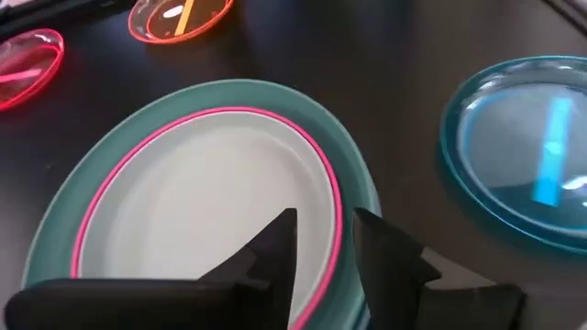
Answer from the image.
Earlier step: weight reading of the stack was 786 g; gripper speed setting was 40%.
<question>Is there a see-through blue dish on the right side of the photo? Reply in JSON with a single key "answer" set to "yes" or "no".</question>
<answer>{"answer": "yes"}</answer>
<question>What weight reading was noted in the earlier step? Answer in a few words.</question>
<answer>786 g</answer>
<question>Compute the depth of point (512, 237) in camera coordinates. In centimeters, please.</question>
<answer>About 19.6 centimeters.</answer>
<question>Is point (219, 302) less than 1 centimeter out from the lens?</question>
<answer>No.</answer>
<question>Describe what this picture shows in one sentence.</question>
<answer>A black gripper is over a white, pink-rimmed plate resting on a grey-green plate, with see-through blue, orange and red dishes around it on a dark table.</answer>
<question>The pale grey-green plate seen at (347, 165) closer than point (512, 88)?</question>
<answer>Yes.</answer>
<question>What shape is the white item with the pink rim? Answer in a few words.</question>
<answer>Round</answer>
